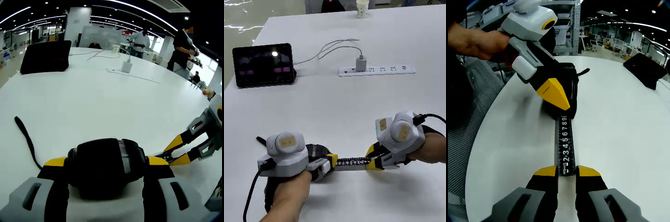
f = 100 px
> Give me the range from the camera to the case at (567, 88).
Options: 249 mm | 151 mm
151 mm
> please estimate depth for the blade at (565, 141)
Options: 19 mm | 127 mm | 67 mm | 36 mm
127 mm
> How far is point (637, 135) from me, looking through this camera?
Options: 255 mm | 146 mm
146 mm
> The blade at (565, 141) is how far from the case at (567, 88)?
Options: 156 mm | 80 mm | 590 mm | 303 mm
80 mm
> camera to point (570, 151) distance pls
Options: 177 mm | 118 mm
118 mm
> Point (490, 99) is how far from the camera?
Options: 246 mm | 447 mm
246 mm
